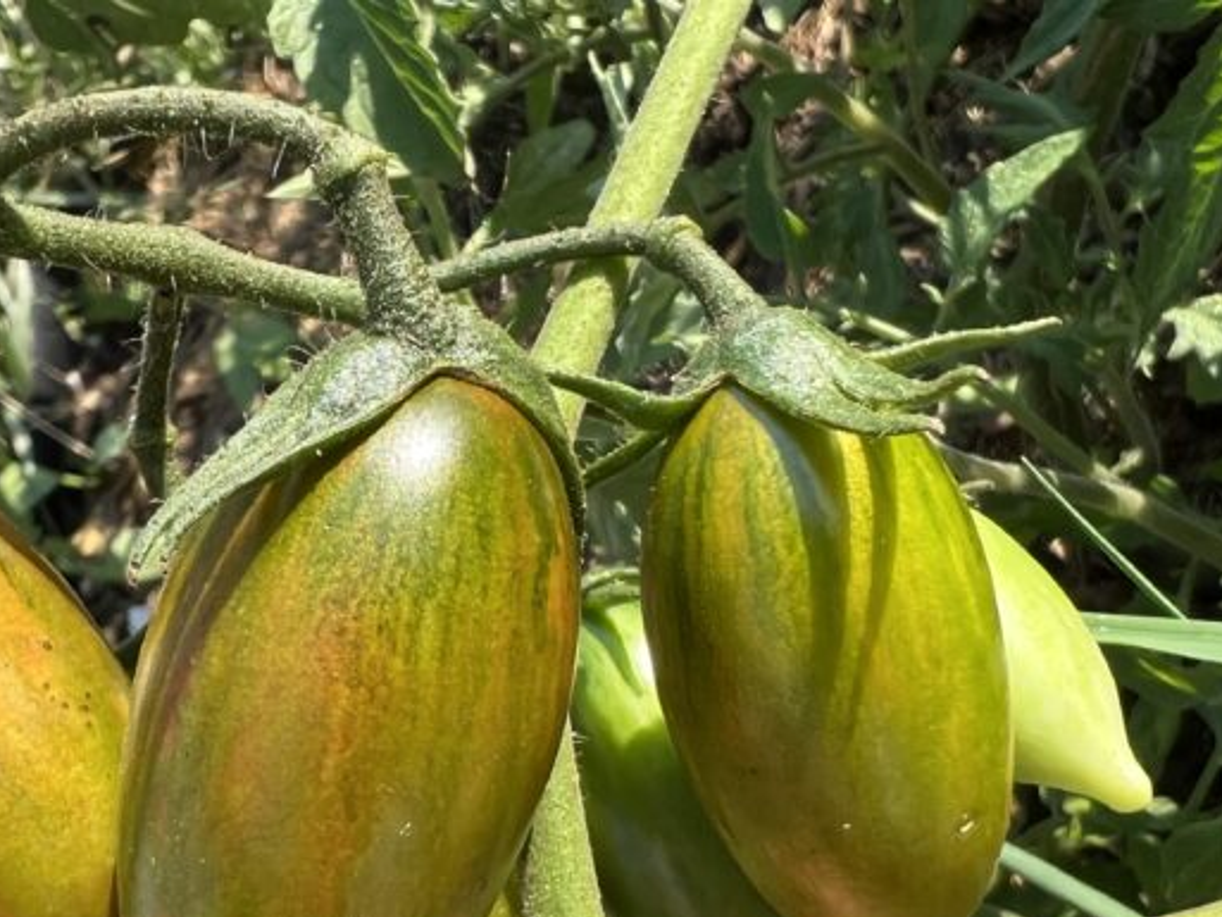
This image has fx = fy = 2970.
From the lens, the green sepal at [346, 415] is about 22 centimetres away.
